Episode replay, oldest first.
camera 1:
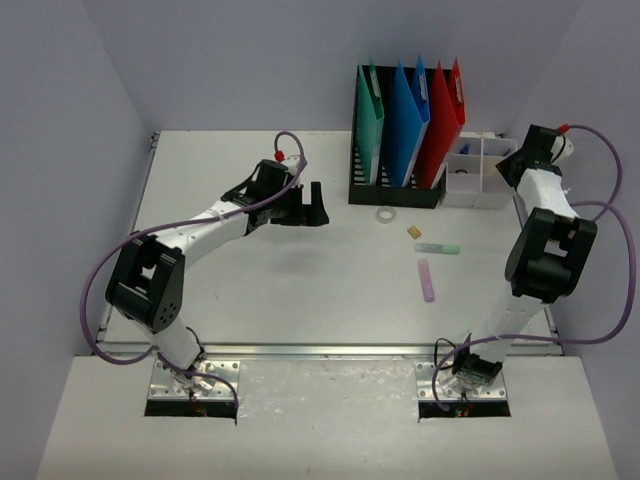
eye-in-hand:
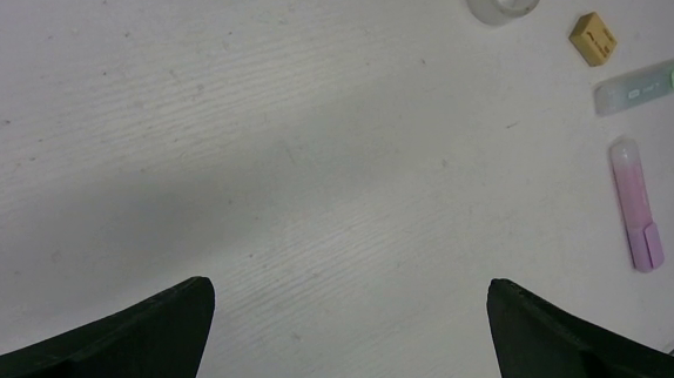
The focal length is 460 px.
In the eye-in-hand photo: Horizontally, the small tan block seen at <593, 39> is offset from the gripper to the right.
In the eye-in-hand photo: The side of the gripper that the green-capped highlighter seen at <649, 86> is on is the right.
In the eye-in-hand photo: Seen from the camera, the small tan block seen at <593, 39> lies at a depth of 32.8 centimetres.
